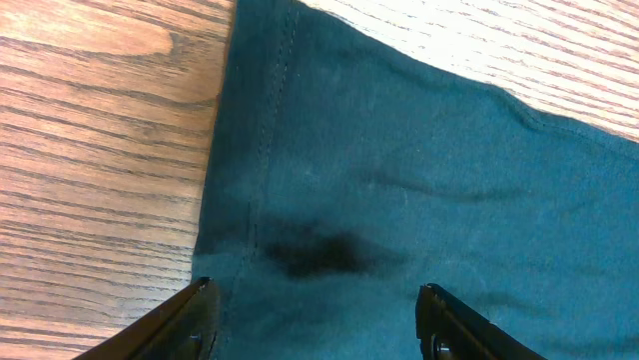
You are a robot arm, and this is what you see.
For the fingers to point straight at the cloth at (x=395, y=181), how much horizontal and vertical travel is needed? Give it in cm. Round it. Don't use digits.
right by three centimetres; up by one centimetre
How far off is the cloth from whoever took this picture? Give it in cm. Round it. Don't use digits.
fourteen centimetres
